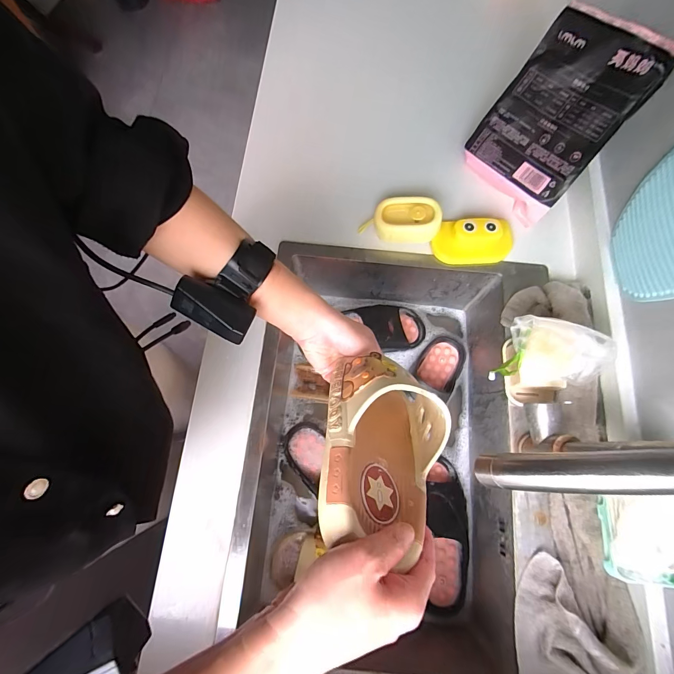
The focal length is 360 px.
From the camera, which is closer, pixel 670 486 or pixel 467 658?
pixel 670 486

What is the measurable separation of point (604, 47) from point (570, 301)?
0.351 meters

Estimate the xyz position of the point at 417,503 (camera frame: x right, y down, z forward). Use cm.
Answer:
(6.1, 12.7, 27.1)

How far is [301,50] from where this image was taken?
1.131 metres

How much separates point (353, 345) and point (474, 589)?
0.483 m

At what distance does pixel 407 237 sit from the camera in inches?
22.96

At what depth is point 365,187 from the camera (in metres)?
1.444

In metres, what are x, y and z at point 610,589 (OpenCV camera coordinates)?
(0.334, 0.308, 0.435)

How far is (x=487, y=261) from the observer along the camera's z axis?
578 mm

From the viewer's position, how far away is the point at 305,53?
44.68 inches

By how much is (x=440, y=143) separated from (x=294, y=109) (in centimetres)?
54.9

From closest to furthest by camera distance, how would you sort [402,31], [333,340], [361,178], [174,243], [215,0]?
[174,243]
[333,340]
[402,31]
[361,178]
[215,0]

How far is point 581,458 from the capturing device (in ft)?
0.669

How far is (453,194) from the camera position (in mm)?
1250

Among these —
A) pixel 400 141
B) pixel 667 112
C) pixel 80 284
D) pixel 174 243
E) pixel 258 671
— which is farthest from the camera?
pixel 400 141

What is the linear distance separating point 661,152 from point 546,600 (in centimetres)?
58.7

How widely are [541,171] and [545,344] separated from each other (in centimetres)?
29.3

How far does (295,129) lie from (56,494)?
1442mm

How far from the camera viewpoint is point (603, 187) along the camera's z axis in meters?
0.531

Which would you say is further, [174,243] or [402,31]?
[402,31]

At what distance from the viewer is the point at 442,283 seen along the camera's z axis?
63.4 centimetres

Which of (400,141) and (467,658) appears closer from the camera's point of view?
(467,658)

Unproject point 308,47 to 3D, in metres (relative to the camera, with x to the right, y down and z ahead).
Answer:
(-0.089, -0.906, 1.118)
